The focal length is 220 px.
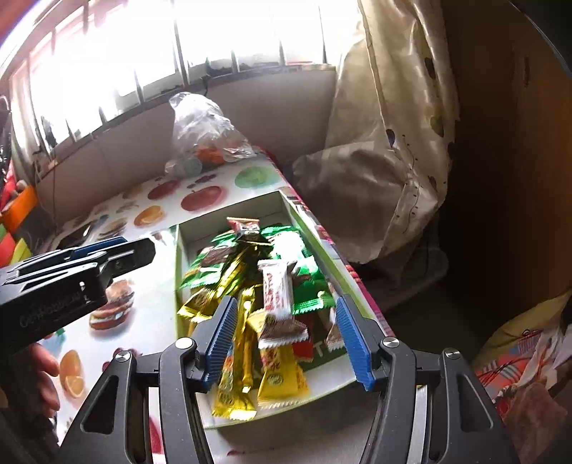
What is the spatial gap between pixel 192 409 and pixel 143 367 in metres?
0.031

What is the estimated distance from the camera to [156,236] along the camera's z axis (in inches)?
12.45

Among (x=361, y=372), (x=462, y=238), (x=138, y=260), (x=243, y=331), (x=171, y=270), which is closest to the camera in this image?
(x=361, y=372)

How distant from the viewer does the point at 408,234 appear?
46.1cm

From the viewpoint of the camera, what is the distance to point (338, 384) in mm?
139

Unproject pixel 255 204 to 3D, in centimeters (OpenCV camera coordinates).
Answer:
(-4.0, -5.2, 29.0)

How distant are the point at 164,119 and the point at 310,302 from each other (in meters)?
0.606

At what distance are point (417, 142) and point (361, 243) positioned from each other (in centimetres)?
28.9

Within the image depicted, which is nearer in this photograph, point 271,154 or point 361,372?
point 361,372

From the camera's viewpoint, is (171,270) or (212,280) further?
(171,270)

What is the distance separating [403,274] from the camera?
21.90 inches

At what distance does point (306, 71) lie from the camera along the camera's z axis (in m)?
0.499

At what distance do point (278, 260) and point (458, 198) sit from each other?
62.7 centimetres

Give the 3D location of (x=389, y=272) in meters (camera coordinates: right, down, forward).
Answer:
(0.281, 0.080, 0.542)

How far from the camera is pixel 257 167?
1.448 ft

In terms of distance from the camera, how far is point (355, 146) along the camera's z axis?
1.646ft

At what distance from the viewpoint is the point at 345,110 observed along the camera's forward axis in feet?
1.760

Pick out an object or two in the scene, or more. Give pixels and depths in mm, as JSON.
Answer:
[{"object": "open green-edged box", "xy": [178, 271], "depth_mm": 212}, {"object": "snack packets", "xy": [272, 296], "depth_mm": 154}]
